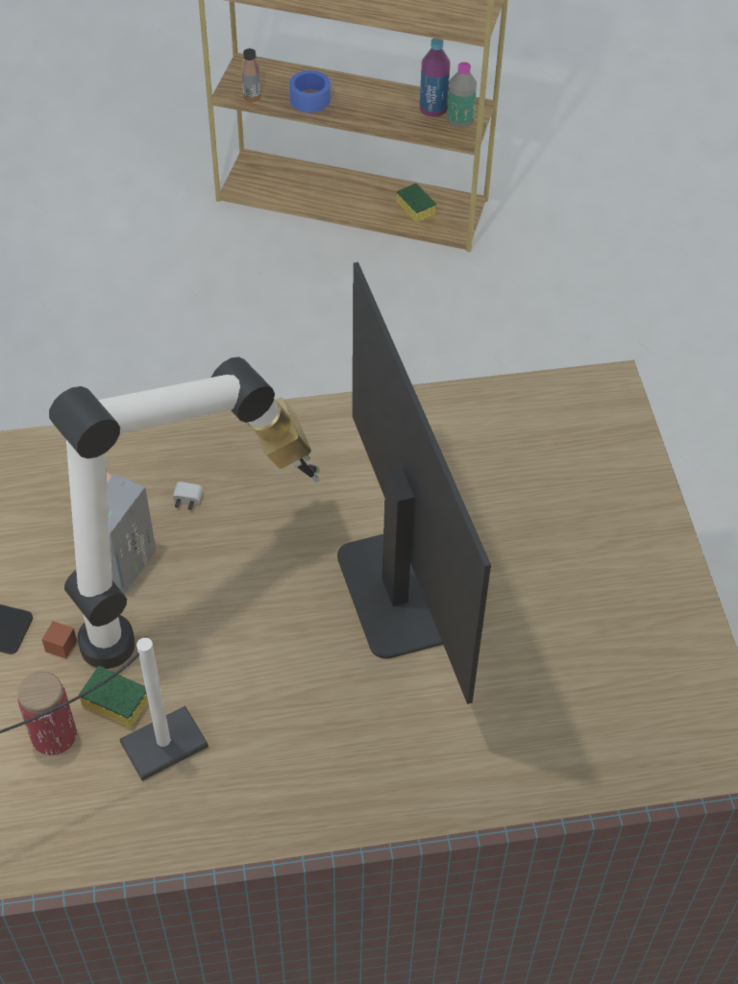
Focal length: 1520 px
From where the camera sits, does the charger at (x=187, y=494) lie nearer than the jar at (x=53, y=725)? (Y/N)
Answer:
N.
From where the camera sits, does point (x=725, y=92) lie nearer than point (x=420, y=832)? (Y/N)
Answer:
N.
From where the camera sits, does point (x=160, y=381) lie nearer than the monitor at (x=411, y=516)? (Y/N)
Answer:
N.
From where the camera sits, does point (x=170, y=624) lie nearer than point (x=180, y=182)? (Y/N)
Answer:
Y.
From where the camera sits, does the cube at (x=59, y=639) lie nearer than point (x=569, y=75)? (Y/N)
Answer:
Y.
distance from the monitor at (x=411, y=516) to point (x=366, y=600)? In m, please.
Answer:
0.23 m.
